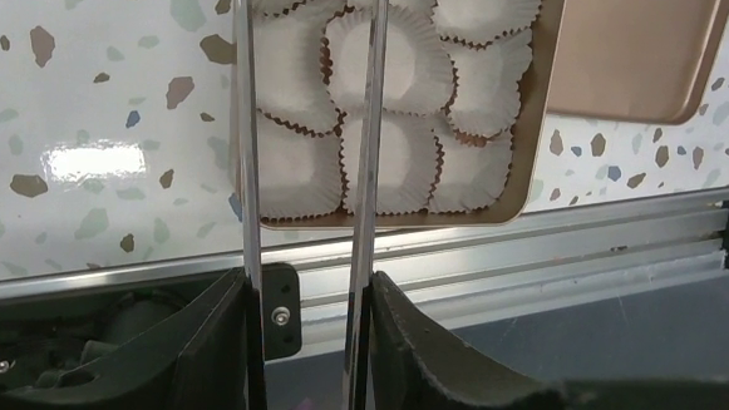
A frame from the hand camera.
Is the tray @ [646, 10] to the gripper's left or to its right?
right

